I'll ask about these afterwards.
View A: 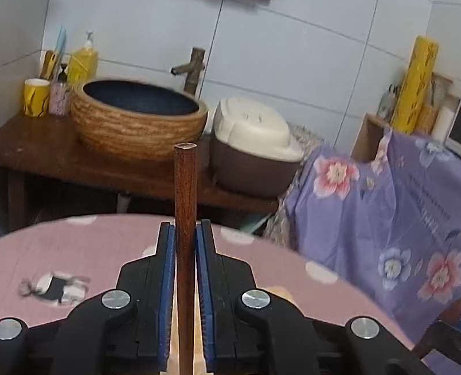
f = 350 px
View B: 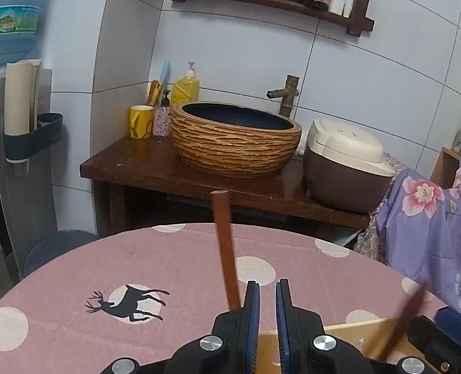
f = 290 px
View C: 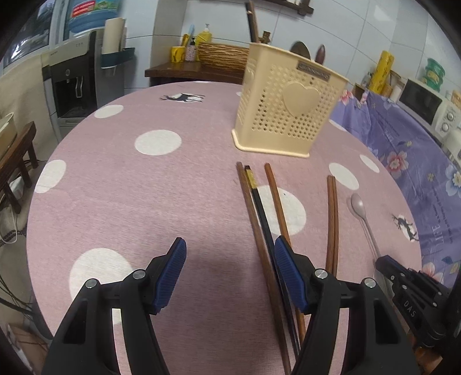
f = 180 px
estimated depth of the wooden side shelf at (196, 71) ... 65.6 cm.
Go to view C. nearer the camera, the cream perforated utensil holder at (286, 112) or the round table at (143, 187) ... The round table.
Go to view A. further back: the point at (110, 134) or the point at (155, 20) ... The point at (155, 20).
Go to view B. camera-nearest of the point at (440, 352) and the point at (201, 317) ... The point at (440, 352).
